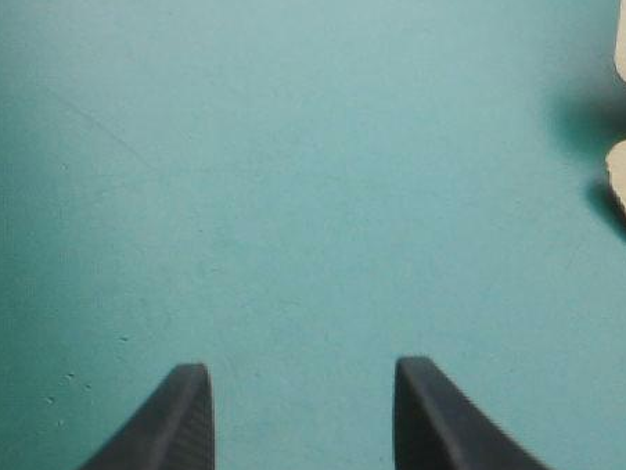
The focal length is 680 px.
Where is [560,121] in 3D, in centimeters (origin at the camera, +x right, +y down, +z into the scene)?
(16.4, -7.6, 46.1)

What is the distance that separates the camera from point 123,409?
1.044 ft

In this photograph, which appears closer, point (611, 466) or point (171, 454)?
point (171, 454)

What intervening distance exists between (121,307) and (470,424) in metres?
0.281

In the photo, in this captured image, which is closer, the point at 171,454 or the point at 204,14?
the point at 171,454

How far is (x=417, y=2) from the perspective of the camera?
51.9 cm

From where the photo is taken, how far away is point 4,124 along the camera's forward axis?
40.3cm

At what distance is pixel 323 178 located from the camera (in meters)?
0.411

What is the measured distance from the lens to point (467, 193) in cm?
41.6

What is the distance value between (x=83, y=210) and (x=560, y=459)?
0.276 metres

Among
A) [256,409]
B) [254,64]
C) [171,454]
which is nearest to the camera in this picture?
[171,454]

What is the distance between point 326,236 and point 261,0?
0.209 m

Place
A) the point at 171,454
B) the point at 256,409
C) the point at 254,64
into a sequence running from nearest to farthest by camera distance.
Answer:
the point at 171,454
the point at 256,409
the point at 254,64

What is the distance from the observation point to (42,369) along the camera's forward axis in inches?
12.74

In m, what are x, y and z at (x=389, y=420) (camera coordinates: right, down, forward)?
(0.037, 0.089, 0.331)

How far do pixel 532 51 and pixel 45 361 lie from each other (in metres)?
0.386

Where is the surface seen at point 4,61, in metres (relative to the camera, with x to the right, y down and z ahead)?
(-0.195, -0.110, 0.431)

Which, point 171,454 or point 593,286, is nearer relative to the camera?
point 171,454

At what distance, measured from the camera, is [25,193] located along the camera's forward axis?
0.378 m

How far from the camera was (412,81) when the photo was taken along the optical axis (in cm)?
46.7

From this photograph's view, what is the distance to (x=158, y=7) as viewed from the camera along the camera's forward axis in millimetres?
479

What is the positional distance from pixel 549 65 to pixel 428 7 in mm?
98

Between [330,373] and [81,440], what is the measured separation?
4.72 inches
